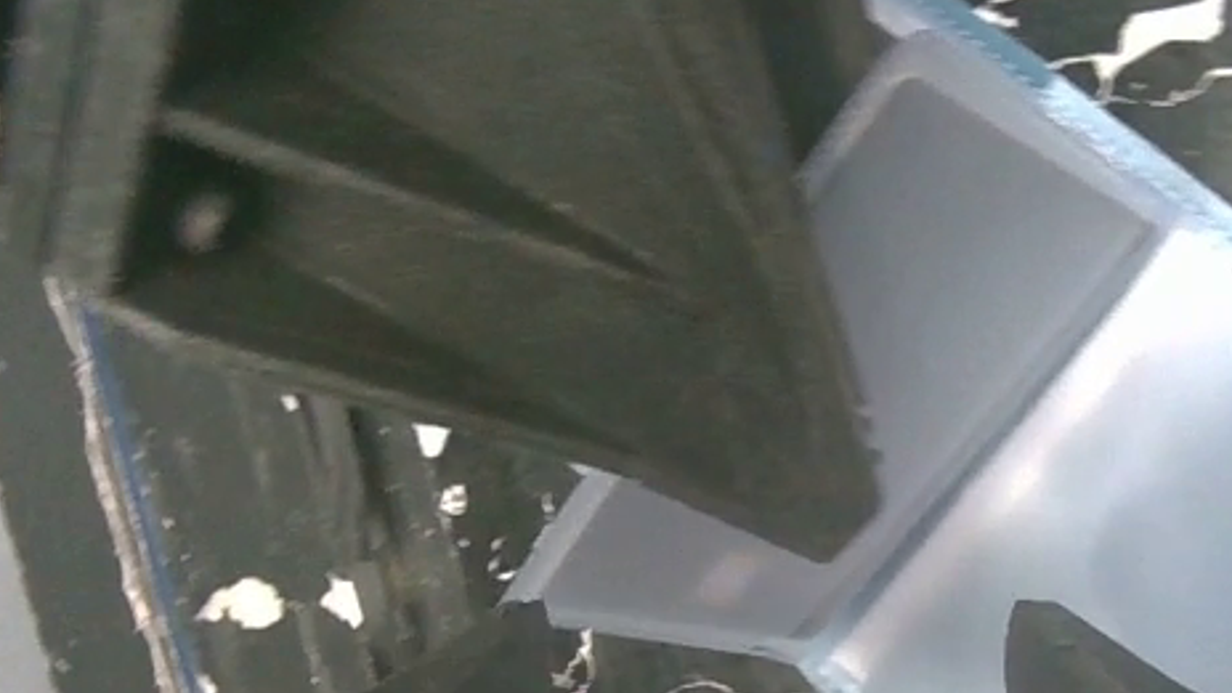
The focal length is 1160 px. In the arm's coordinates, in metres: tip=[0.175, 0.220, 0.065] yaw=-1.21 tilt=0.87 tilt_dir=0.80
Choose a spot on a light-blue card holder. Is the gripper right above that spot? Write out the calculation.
Light-blue card holder: at (1182, 458)
Where the gripper would land: (881, 548)
Gap right in the picture ≈ 0.051 m
Gap up in the picture ≈ 0.018 m
Picture right, in the arm's axes = (cos(yaw), sin(yaw)) = (cos(-1.21), sin(-1.21)) = (0.353, -0.936)
Picture up, in the arm's axes = (-sin(yaw), cos(yaw)) = (0.936, 0.353)
Move = gap right × picture right + gap up × picture up = 0.051 × (0.353, -0.936) + 0.018 × (0.936, 0.353) = (0.035, -0.041) m
New position = tip + move = (0.175, 0.220) + (0.035, -0.041) = (0.210, 0.179) m
Distance to move = √(0.035² + (-0.041)²) = 0.054 m
Lined up (within 0.02 m)? 0.054 ≥ 0.02, so no
